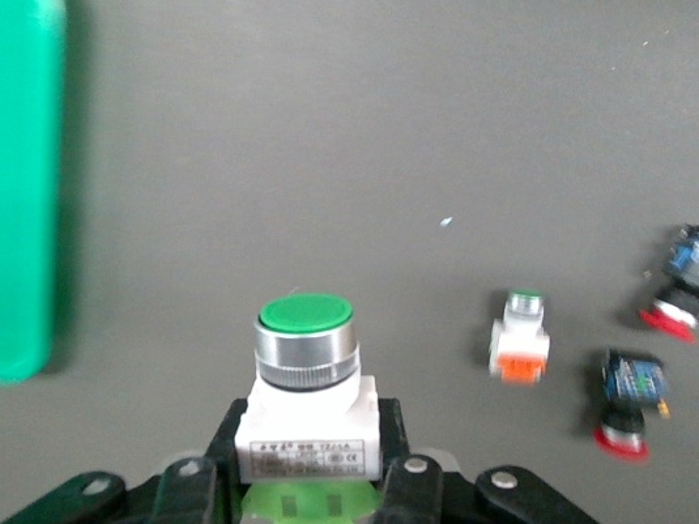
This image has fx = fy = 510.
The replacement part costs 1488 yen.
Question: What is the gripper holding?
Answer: It is holding a push-button switch with a white body.

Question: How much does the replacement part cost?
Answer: 1488 yen

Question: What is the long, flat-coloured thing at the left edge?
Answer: It is a smooth green plastic object with rounded corners, only partly in view.

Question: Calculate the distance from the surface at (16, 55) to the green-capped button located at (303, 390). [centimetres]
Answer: 40 cm

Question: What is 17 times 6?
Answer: 102

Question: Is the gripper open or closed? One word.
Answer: Closed

